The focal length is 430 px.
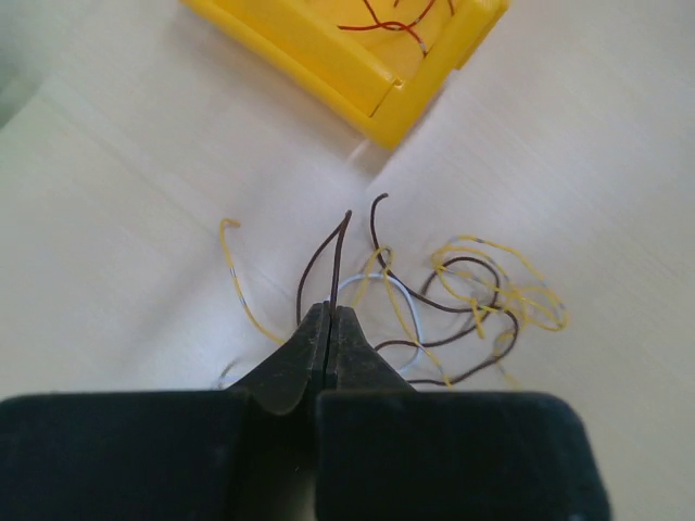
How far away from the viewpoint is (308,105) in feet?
0.676

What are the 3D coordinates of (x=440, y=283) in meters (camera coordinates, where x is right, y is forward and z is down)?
(0.044, 0.211, 0.009)

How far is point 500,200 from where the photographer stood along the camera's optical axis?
0.708 feet

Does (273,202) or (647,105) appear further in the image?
(647,105)

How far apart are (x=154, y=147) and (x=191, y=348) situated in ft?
0.315

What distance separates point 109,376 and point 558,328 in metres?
0.220

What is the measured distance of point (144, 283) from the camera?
0.195m

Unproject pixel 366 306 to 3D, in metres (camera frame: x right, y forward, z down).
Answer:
(0.008, 0.207, 0.019)

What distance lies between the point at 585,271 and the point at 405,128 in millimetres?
125

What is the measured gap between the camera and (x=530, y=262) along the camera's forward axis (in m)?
0.217

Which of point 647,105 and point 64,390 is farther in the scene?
point 647,105

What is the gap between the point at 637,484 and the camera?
0.725 ft

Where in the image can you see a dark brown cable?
(339, 255)

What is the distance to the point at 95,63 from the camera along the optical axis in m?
0.195

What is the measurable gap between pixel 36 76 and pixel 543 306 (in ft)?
0.874

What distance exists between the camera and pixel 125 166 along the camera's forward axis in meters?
0.196

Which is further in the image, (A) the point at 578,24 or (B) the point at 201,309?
(A) the point at 578,24

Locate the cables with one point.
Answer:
[457, 293]

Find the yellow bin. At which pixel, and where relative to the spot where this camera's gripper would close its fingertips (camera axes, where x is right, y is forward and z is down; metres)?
[326,59], offset (-0.004, 0.020, -0.099)

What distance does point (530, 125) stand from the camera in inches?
8.61
